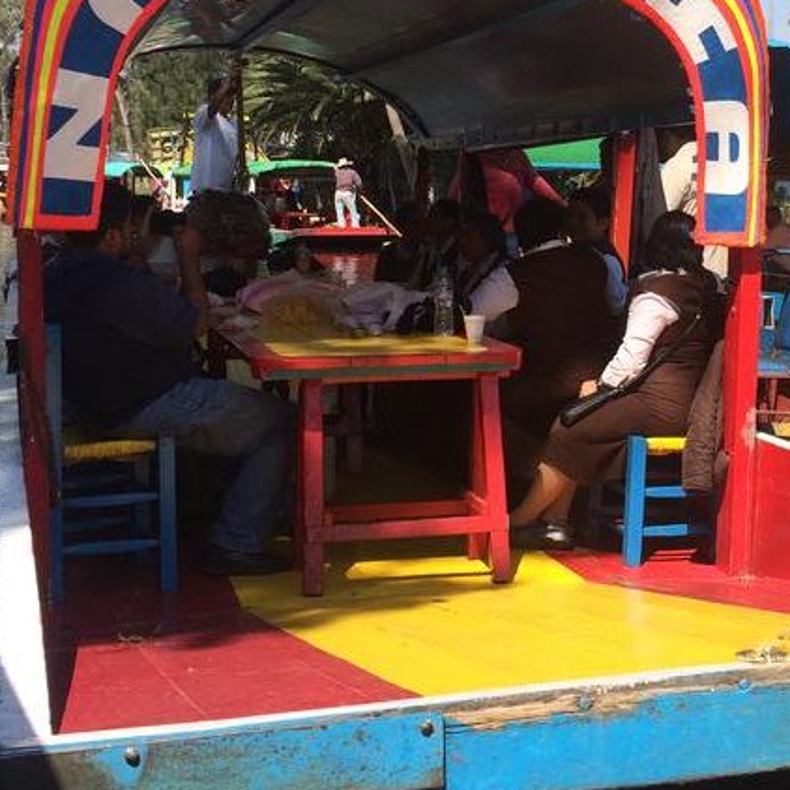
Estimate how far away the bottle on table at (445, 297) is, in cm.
636.3
